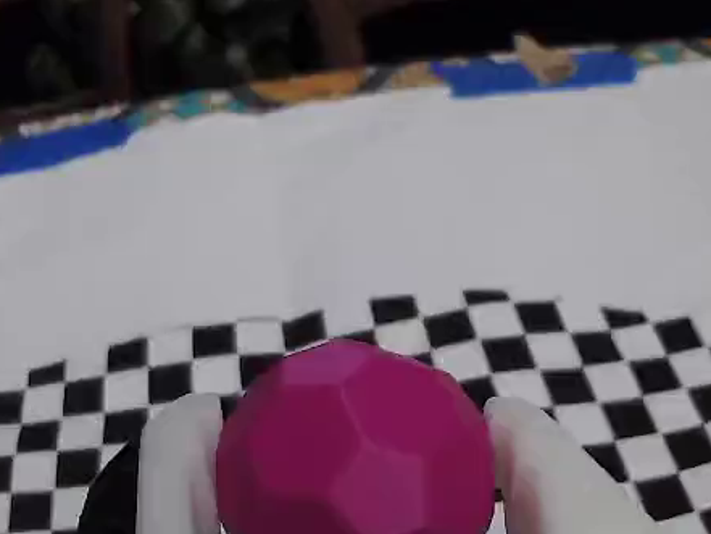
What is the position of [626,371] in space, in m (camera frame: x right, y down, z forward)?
(0.110, 0.043, 0.346)

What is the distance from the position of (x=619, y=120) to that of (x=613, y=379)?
0.213 meters

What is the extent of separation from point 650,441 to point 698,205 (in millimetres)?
164

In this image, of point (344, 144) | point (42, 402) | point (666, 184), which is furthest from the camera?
point (344, 144)

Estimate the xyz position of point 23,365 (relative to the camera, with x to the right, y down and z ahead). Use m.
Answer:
(-0.154, 0.045, 0.379)

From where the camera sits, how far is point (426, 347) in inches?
14.31

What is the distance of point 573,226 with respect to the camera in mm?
423

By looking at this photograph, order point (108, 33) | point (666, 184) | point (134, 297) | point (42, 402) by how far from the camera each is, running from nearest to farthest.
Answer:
point (42, 402)
point (134, 297)
point (666, 184)
point (108, 33)

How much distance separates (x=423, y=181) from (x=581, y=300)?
0.388ft

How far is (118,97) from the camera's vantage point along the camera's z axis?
768mm

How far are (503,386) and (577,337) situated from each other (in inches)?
1.76

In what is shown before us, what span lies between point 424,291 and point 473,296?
0.071ft

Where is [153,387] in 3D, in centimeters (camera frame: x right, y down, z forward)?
(-8.5, 5.1, 36.2)

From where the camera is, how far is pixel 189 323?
1.285 feet

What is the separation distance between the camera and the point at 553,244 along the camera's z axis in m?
0.413

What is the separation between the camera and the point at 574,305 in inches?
14.95

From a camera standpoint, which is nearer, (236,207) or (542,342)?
(542,342)

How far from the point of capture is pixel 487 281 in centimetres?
39.4

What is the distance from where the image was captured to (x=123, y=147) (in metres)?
0.515

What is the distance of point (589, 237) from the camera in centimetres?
41.6

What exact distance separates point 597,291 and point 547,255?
3.3cm

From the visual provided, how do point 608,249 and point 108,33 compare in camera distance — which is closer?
point 608,249

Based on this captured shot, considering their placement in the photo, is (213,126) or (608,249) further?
(213,126)
